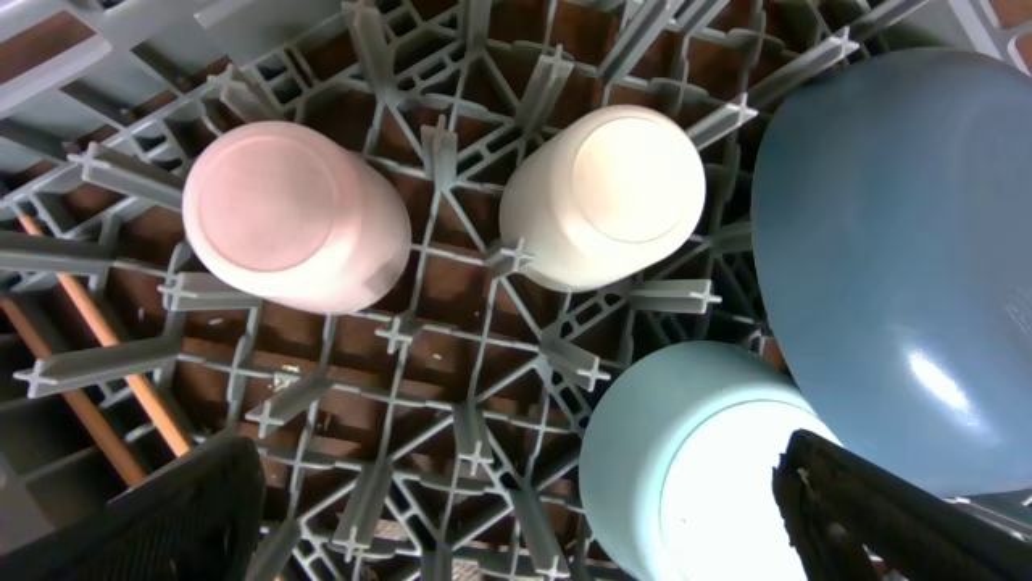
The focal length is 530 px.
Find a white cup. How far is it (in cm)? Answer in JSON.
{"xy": [603, 199], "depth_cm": 17.6}
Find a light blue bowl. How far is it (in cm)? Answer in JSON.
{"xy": [894, 176], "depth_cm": 18.6}
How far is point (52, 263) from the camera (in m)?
0.21
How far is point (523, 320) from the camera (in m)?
0.28
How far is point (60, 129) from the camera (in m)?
0.24
